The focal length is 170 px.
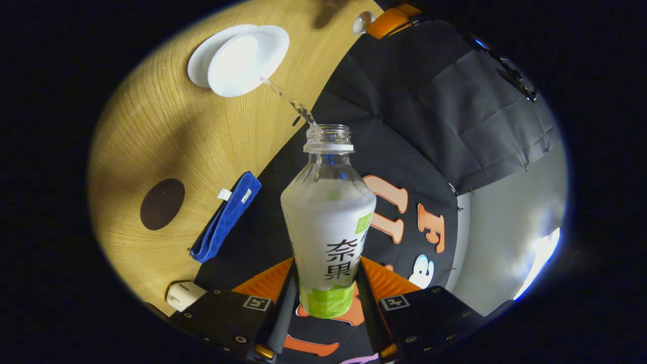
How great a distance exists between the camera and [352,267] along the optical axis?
10.2 centimetres

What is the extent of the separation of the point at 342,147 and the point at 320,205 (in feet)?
0.126

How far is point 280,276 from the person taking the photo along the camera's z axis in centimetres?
9.8

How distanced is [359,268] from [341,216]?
7.2 cm

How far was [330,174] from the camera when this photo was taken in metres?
0.090

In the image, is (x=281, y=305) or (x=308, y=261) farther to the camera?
(x=308, y=261)

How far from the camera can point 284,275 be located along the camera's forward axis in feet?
0.329

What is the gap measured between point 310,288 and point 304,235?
0.066 metres

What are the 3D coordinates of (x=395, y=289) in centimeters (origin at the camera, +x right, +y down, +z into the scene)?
(4.6, 7.5, 7.7)

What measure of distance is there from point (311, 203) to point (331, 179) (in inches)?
0.76

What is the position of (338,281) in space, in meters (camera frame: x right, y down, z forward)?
(0.010, 0.080, 0.101)

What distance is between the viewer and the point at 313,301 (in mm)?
111

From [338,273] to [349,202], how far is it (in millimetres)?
62

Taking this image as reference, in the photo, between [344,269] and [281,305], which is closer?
[281,305]

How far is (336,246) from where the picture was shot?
87mm

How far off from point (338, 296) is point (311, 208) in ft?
0.326

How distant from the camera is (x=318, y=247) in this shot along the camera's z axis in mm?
88

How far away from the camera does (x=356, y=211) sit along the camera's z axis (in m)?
0.080

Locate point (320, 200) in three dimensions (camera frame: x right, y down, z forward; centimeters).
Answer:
(-0.2, 0.8, 8.0)

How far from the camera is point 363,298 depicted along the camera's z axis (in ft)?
0.273
